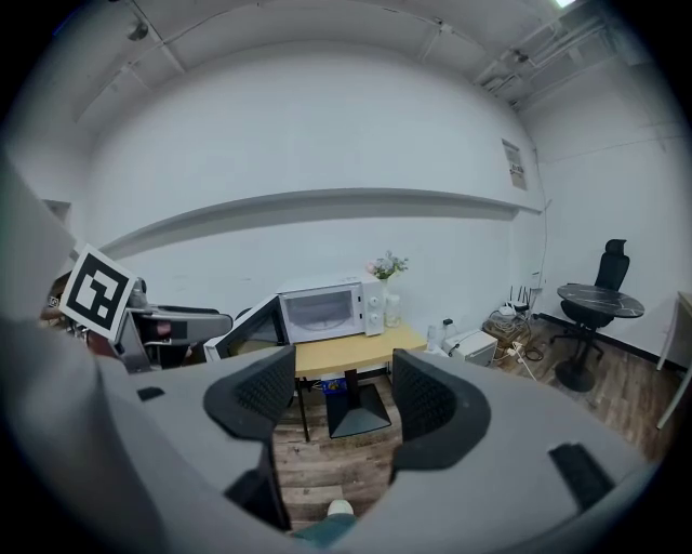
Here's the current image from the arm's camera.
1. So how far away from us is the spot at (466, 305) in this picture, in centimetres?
Close to 131 centimetres.
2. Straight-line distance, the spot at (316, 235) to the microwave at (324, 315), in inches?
About 20 inches, straight-line.
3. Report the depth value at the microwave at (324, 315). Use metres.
Estimated at 0.85 metres.
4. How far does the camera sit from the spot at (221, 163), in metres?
About 0.75 metres.
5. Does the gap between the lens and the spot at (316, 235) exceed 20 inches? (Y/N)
Y
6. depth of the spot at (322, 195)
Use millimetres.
That's 964 millimetres.
